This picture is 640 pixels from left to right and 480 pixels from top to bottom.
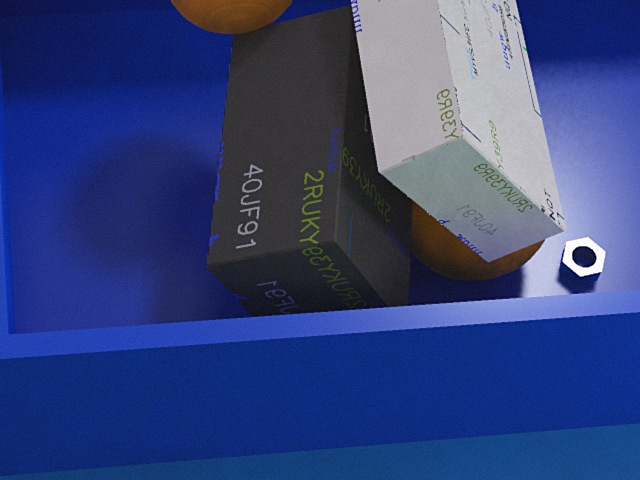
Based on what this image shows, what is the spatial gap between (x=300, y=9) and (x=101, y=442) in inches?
10.81

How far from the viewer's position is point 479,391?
802 mm

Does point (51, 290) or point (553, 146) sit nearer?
point (51, 290)

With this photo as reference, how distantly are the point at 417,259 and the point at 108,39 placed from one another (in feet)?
0.646

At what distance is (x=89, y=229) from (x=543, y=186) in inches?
8.96

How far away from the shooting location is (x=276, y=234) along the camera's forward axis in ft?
2.491

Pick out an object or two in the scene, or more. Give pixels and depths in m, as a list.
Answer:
- nut [585, 251]: 0.894 m

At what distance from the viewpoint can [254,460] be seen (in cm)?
83.2

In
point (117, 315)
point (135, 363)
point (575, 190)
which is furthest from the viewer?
point (575, 190)

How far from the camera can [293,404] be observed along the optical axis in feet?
2.588

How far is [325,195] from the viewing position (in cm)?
75.9

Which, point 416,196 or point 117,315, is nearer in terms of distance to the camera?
point 416,196

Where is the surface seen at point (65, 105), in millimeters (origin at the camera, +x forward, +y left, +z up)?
(912, 127, 67)

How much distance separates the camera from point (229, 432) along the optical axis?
807 millimetres

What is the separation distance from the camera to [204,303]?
0.865 m

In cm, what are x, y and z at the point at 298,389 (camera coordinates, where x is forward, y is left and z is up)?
(77.6, 0.9, -6.3)

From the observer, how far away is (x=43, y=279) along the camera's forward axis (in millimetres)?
864

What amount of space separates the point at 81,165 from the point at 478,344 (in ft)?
0.794
